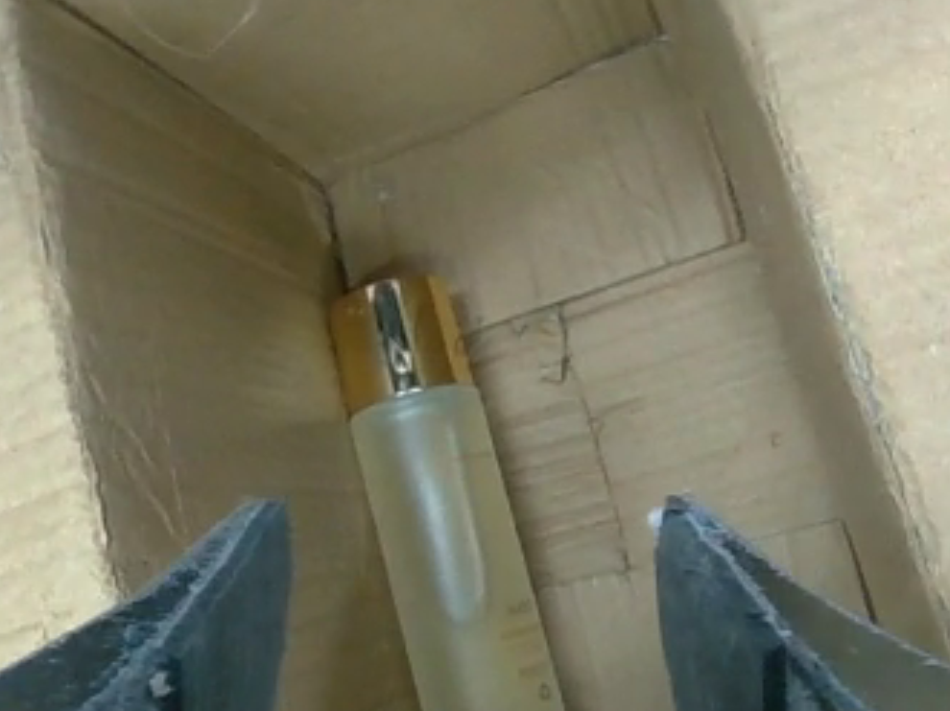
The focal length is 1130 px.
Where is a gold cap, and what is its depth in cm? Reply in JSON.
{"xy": [398, 341], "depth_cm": 35.3}
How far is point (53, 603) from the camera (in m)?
0.226
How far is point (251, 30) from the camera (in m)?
0.300
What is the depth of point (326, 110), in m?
0.350
